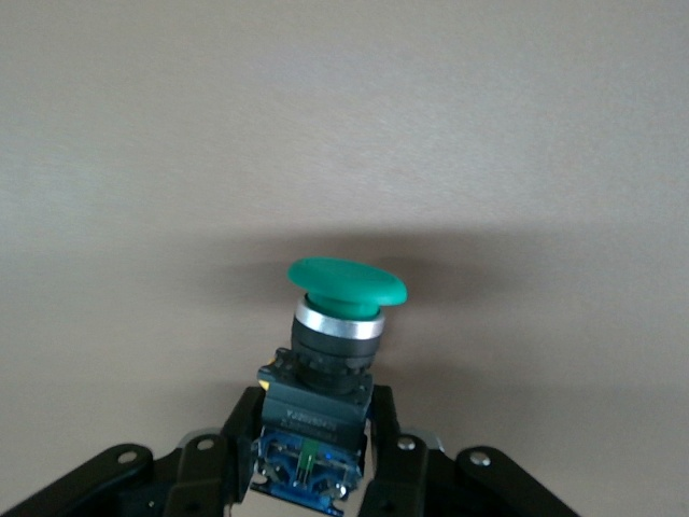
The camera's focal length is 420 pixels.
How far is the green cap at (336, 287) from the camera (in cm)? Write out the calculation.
Real size ≈ 3.8 cm
Opposite edges: (290, 278), (404, 301)
Size in pixels = √((404 − 290)² + (301 − 278)²) = 116 px
Distance from the camera = focal length × real size / size in pixels = 420 × 3.8 / 116 = 13.8 cm
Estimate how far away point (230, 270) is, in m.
0.17
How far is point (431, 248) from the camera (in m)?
0.16
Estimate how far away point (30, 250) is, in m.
0.18
